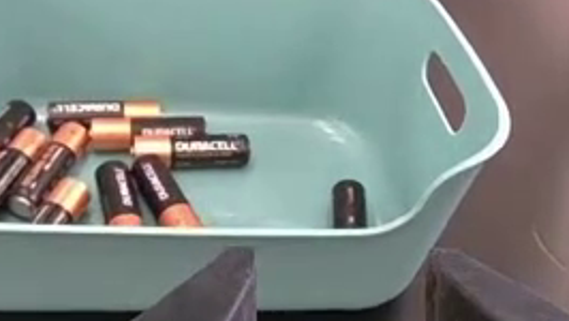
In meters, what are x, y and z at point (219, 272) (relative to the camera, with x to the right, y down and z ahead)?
(-0.009, 0.015, 0.093)

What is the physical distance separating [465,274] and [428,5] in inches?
8.56

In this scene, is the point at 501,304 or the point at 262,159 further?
the point at 262,159

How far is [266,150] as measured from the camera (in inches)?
13.19

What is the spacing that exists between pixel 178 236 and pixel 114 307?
5.1 cm

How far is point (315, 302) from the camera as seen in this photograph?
258 mm

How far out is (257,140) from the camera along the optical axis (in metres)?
0.341

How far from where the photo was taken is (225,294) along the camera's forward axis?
85mm

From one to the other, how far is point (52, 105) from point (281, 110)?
0.111 metres

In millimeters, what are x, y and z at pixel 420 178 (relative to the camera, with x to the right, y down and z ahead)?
(57, 8, 291)

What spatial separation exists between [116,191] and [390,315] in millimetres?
126

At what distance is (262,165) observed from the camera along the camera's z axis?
0.327 meters

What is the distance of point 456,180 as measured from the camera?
0.221 meters

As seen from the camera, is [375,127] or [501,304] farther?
[375,127]

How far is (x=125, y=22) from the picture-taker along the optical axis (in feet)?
1.051

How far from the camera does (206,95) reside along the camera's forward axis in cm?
34.8

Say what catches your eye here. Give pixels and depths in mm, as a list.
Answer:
- copper-ended batteries [56, 165]: 303 mm

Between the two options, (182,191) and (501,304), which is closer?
(501,304)
